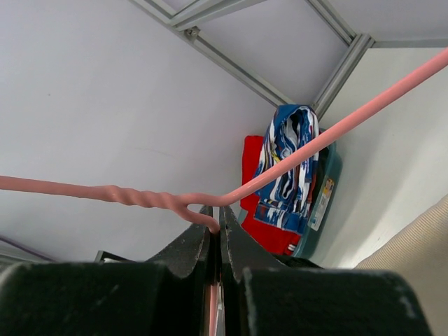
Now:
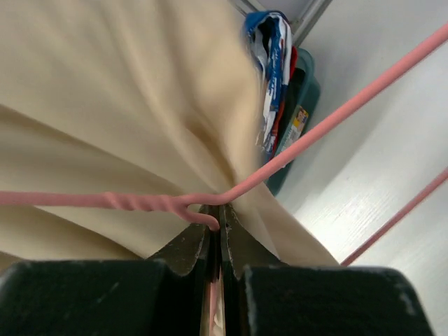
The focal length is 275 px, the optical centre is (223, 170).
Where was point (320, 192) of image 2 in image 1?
[354, 252]
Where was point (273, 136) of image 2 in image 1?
[308, 204]
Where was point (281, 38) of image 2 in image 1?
[310, 125]
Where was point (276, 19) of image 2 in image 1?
[305, 110]
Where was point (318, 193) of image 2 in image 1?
[353, 253]
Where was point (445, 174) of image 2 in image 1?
out of view
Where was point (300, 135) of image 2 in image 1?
[329, 200]
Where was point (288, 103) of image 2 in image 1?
[318, 175]
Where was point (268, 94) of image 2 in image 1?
[302, 168]
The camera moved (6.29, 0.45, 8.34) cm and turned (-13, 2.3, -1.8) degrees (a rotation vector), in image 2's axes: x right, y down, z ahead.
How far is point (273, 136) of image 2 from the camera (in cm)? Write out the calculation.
Match in image 1: (308, 204)
Lens distortion: small
Corrected for the turn = (308, 204) rotated by (13, -2.3, 1.8) degrees = (296, 144)
Parallax in x = 296 - 273 = 23 px
Pixels from centre = 296 - 223 = 73 px
Depth = (focal length × move right - pixels from centre × move ahead) / parallax = (275 × 6.29 - 73 × 8.34) / 23 = (1729.75 - 608.82) / 23 = 1120.93 / 23 = 48.7 cm
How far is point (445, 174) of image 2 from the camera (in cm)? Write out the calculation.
Match in image 1: out of view, so can't triangulate
Depth by eye ≈ 37.5 cm
